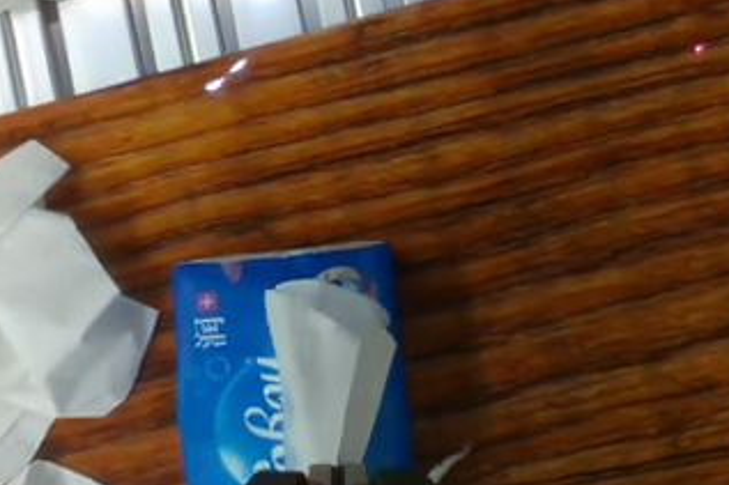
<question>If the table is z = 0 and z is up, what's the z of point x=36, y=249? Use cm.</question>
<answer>2.6</answer>
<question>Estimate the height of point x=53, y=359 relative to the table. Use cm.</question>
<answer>3.6</answer>
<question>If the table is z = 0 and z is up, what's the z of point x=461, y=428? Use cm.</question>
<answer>0.0</answer>
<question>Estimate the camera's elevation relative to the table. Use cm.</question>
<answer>47.7</answer>
